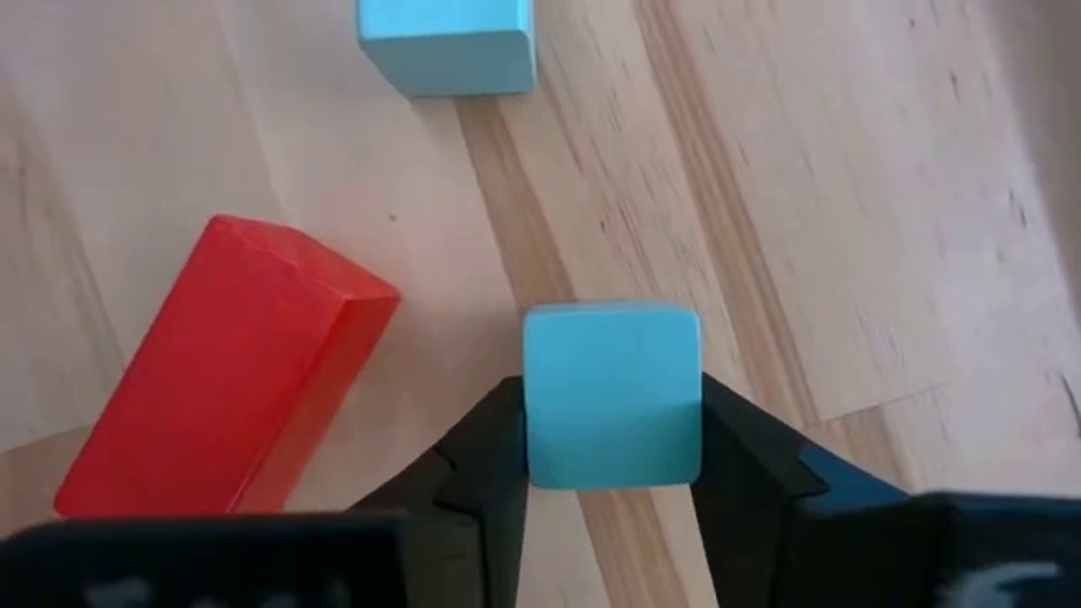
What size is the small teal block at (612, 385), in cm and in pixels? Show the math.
Real span ~ 3.1 cm
Endpoints: (610, 302), (616, 486)
Span in pixels = sqrt((616 - 610)**2 + (486 - 302)**2) = 184 px
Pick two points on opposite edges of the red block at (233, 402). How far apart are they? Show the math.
Real span ~ 3.8 cm
Endpoints: (139, 349), (313, 447)
Span in pixels = sqrt((313 - 139)**2 + (447 - 349)**2) = 200 px
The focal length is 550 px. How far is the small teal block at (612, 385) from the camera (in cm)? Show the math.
Depth = focal length * real span / span in pixels = 550 * 3.1 / 184 = 9.3 cm
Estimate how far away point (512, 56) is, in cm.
10.2
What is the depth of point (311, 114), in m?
0.122
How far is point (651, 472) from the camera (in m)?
0.091
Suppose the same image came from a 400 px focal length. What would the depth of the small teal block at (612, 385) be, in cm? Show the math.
Depth = focal length * real span / span in pixels = 400 * 3.1 / 184 = 6.7 cm
